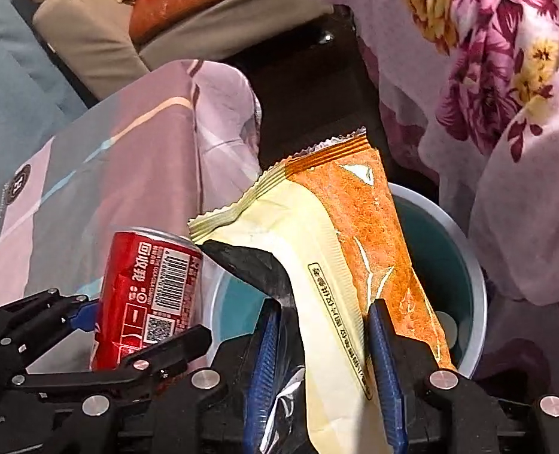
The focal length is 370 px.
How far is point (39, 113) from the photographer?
88.5cm

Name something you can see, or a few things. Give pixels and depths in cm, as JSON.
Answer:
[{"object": "can", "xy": [148, 297], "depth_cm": 18.1}]

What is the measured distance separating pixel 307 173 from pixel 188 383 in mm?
82

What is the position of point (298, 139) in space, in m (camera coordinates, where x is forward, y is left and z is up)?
(1.061, -0.054, 0.256)

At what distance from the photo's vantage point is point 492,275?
0.849ft

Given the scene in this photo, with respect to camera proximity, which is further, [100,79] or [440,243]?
[100,79]

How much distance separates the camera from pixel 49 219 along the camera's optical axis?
0.422 metres

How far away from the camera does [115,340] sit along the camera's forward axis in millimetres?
171

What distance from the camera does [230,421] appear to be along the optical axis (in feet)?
0.229

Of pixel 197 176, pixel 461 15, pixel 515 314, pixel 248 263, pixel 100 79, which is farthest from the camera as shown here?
pixel 100 79

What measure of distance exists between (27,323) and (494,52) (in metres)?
0.345

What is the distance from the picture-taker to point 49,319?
0.579 feet

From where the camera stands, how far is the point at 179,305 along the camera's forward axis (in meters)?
0.190

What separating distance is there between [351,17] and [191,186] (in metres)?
0.445

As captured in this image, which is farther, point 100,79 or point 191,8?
point 100,79

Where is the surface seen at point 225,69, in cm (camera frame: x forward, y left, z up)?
(57.4, 9.5, 26.2)

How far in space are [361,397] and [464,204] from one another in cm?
30.6

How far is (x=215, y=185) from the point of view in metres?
0.447
